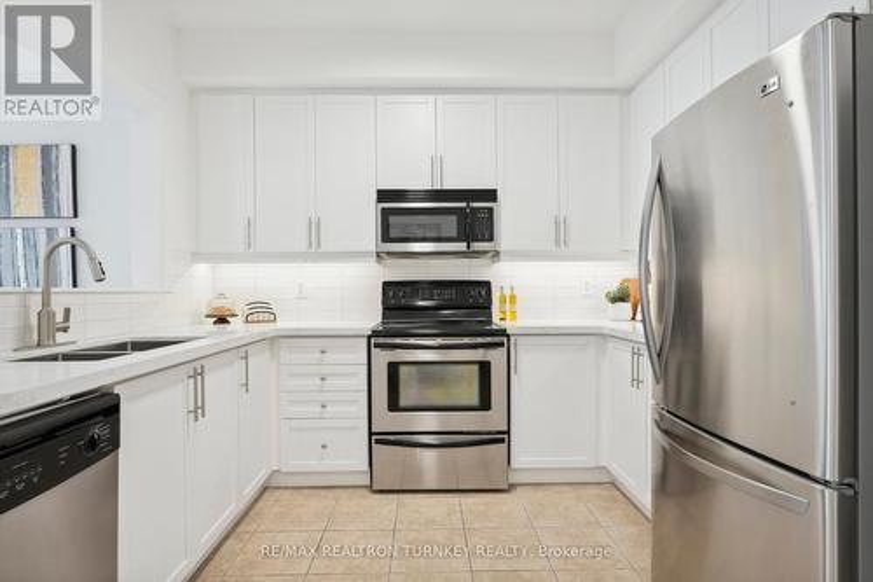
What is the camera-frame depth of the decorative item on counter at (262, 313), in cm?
350.2
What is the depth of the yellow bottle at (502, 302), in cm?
361.9
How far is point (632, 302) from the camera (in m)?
3.352
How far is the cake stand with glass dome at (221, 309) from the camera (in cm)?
328.7
